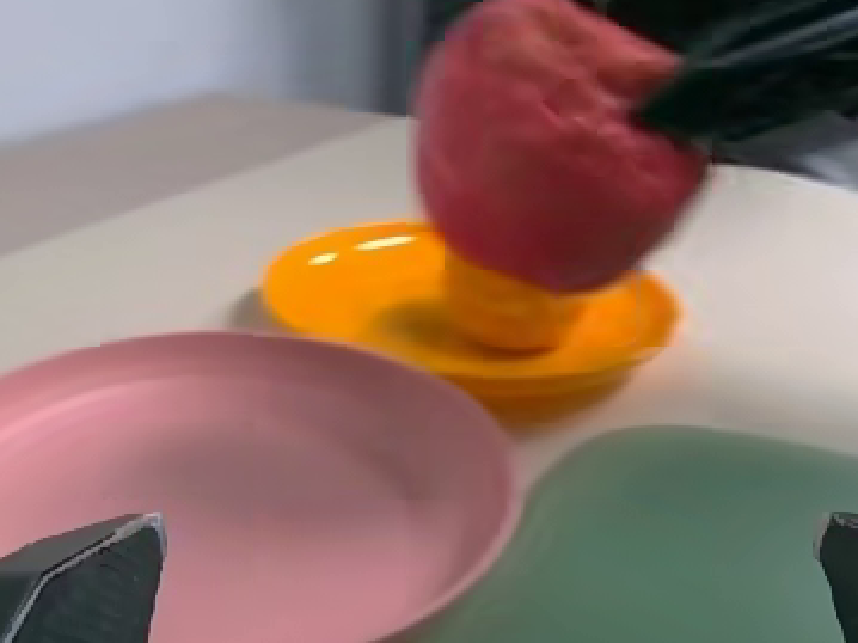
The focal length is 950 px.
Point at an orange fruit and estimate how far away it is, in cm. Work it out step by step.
Position in the image: (507, 314)
Edges: (442, 291), (567, 331)
Size in pixels = √((567 - 442)² + (331 - 291)²) = 131 px
Real size ≈ 5.9 cm
Depth = focal length × real size / size in pixels = 950 × 5.9 / 131 = 42.8 cm
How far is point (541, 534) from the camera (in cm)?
30.7
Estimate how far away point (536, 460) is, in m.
0.351
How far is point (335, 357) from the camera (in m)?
0.373
